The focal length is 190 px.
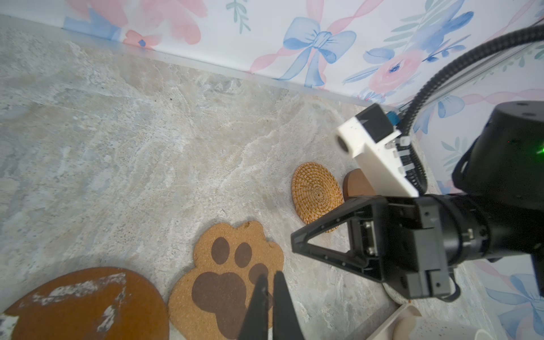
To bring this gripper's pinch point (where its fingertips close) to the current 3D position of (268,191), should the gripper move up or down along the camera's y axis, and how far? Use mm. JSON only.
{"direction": "up", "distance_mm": 30}

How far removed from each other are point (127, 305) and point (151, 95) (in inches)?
7.85

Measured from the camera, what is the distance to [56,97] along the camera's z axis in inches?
7.01

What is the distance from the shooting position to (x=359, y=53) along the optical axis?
14.97 inches

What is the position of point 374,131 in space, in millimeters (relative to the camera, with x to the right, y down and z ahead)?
(96, -36, 172)

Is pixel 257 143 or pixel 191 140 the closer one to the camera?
pixel 191 140

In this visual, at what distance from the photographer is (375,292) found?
0.989 ft

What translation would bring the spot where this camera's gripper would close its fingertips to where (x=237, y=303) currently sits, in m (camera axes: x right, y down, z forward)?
(-0.030, 0.070, 0.097)

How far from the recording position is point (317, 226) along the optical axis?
17.8 centimetres

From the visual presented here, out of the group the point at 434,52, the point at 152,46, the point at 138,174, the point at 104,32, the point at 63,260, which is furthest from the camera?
the point at 434,52

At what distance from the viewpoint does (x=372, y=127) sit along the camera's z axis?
17.3cm

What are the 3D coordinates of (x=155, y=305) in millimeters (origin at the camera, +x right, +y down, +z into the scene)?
(-93, 101, 158)

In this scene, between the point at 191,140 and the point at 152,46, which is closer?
the point at 191,140

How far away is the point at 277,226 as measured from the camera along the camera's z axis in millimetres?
251

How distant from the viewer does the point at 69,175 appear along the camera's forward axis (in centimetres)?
16.5

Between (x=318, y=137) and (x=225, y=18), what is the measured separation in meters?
0.225

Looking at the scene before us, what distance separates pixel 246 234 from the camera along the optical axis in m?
0.218

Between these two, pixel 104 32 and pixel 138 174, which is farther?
pixel 104 32

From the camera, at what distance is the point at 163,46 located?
261 mm

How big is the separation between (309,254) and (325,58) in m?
0.345

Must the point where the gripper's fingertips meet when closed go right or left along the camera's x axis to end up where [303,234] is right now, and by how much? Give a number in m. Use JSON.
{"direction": "right", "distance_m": 0.035}

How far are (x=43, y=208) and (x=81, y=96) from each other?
0.104 m

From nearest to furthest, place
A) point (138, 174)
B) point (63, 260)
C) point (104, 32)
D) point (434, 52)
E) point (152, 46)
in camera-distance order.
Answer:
point (63, 260) < point (138, 174) < point (104, 32) < point (152, 46) < point (434, 52)

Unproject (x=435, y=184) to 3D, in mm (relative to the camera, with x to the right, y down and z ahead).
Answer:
(503, 28, 569)

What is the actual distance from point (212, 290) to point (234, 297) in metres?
0.024

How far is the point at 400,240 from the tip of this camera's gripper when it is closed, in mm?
116

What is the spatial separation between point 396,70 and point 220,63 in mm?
428
